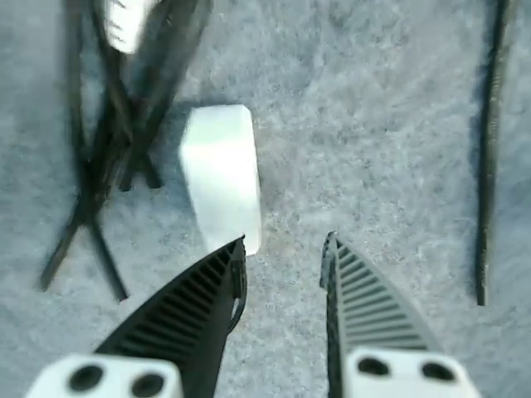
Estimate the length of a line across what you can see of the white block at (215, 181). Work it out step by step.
Physical size ~ 3.0 cm
Edge pixels: (186, 185), (258, 177)
Size in pixels = sqrt((258 - 186)**2 + (185 - 177)**2) = 72 px
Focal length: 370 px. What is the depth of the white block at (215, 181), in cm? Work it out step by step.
Depth = focal length * physical size / size in pixels = 370 * 3.0 / 72 = 15.4 cm
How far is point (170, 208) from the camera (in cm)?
18.5
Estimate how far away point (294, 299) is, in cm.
21.0
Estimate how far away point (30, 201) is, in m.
0.179
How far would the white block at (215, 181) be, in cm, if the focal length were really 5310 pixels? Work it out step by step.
Depth = focal length * physical size / size in pixels = 5310 * 3.0 / 72 = 221.2 cm
